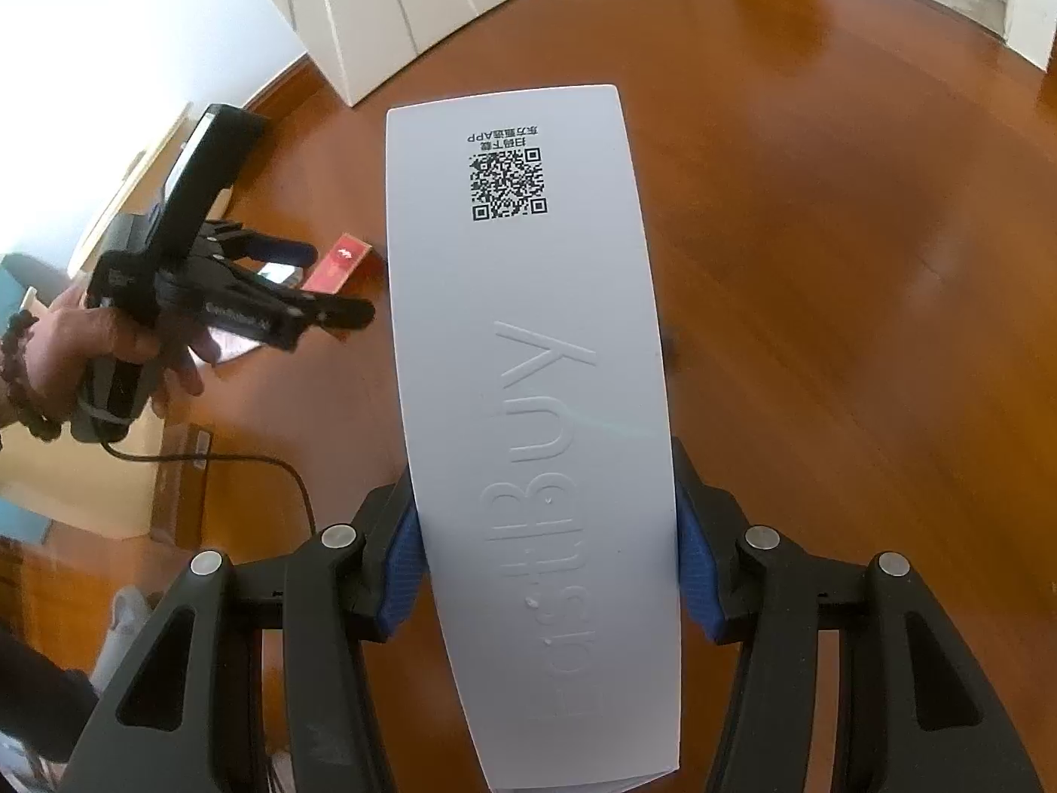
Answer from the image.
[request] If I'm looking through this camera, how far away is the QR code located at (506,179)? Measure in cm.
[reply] 9.4 centimeters.
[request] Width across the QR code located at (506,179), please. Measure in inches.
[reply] 0.6 inches.
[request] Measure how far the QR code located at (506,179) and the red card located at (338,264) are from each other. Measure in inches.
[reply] 13.9 inches.
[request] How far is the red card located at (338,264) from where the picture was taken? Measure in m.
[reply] 0.392 meters.
